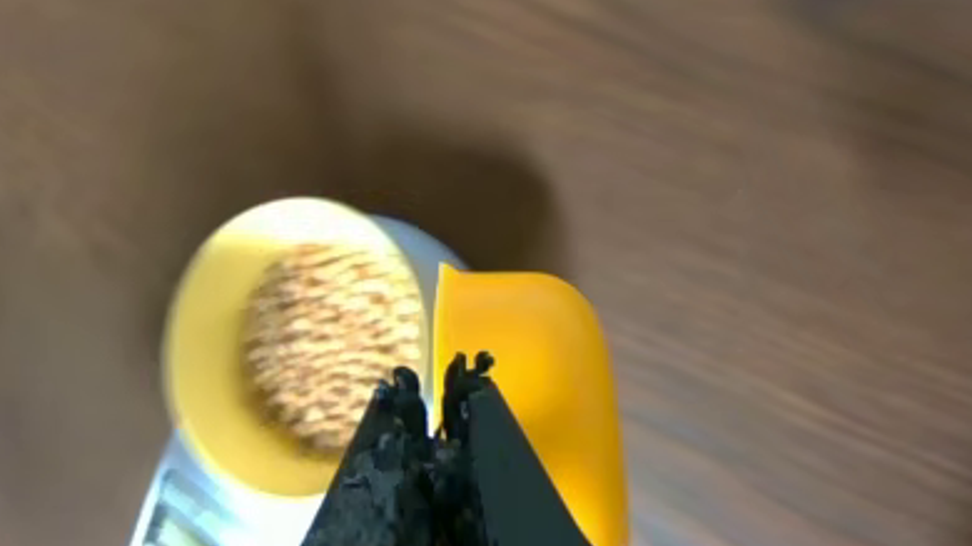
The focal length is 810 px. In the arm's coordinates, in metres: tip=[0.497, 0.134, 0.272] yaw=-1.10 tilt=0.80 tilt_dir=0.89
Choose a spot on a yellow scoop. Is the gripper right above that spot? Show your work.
Yellow scoop: at (238, 447)
Where the gripper would land: (670, 413)
Gap right in the picture: about -0.175 m
Gap up in the picture: about -0.015 m
Picture right, in the arm's axes = (cos(yaw), sin(yaw)) = (cos(-1.10), sin(-1.10)) = (0.454, -0.891)
Picture up, in the arm's axes = (-sin(yaw), cos(yaw)) = (0.891, 0.454)
Move = gap right * picture right + gap up * picture up = -0.175 * (0.454, -0.891) + (-0.015) * (0.891, 0.454) = (-0.093, 0.149) m
Goal = tip + move = (0.497, 0.134) + (-0.093, 0.149) = (0.404, 0.283) m
Distance to move = sqrt((-0.093)^2 + 0.149^2) = 0.176 m
Lined up (within 0.02 m)? 0.176 >= 0.02, so no
